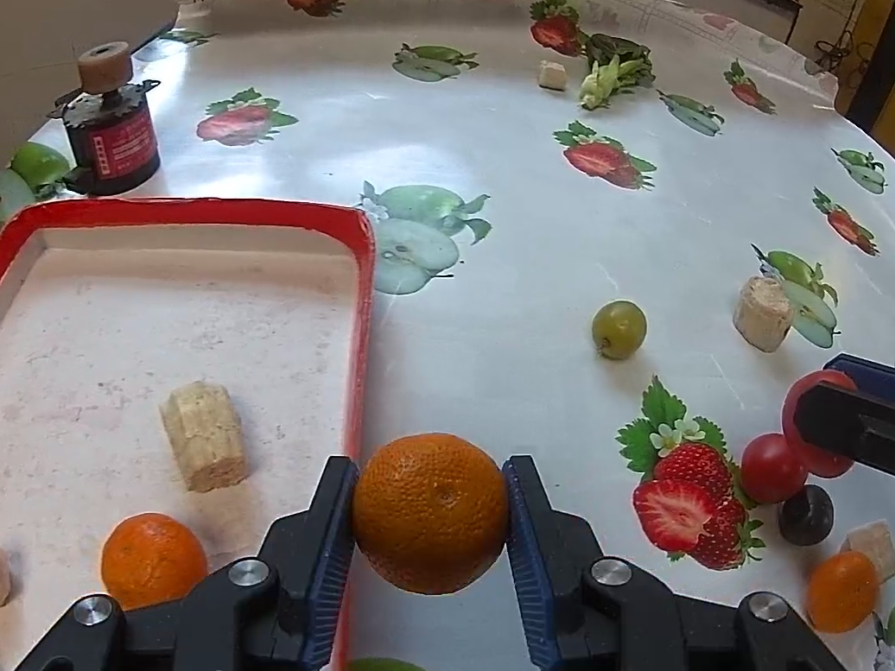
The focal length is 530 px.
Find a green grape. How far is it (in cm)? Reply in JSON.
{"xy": [619, 326], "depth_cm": 23.0}
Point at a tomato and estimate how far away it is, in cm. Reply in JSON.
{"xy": [773, 475], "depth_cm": 18.6}
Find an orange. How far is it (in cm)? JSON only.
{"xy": [428, 498], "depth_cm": 9.9}
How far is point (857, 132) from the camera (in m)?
0.517
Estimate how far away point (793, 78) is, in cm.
55.0
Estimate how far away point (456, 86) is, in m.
0.419
